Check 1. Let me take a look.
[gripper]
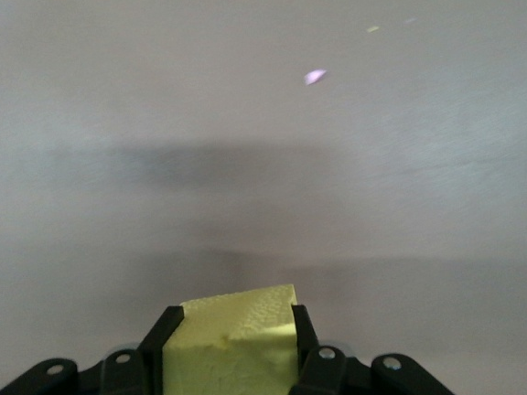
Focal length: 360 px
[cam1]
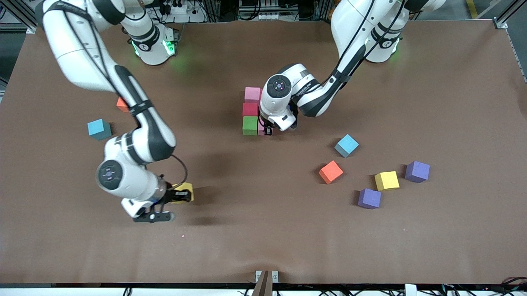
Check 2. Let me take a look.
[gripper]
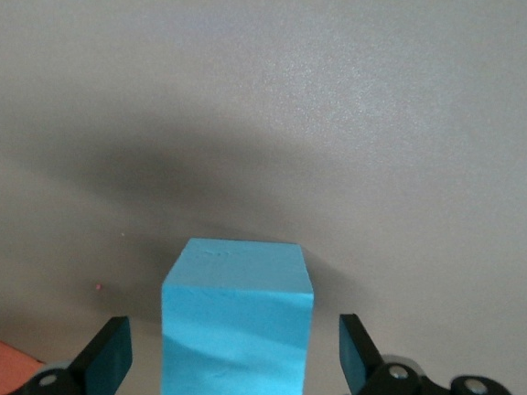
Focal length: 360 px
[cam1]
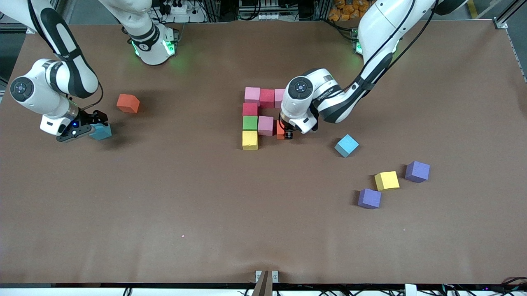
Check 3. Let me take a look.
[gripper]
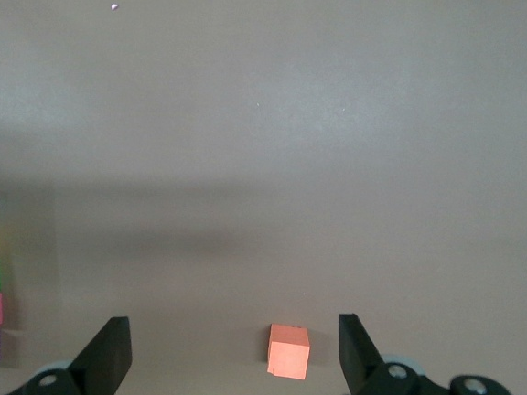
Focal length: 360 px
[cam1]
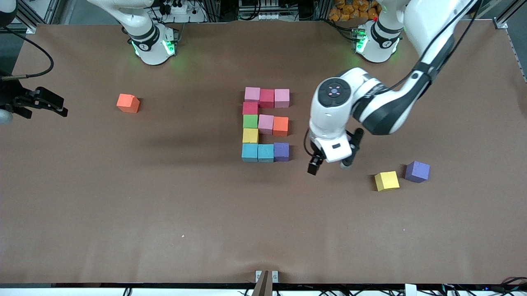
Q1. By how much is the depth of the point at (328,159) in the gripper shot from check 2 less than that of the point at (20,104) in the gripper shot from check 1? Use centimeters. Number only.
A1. 7.7

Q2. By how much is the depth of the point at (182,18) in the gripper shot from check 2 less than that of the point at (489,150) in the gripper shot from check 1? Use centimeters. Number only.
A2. 5.1

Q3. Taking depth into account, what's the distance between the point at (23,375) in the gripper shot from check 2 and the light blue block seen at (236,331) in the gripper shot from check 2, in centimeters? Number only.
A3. 14.8

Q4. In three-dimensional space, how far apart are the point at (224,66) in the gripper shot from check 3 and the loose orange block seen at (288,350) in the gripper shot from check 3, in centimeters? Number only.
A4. 46.3

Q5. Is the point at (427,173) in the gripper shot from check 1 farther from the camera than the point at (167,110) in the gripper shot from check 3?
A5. nope

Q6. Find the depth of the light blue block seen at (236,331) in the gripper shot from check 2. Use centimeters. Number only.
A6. 14.2

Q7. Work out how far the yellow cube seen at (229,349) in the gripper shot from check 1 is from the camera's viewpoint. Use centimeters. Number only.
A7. 12.6

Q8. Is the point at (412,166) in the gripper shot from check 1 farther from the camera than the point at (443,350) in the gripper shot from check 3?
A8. nope

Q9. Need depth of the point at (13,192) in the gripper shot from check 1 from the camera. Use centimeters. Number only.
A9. 27.0

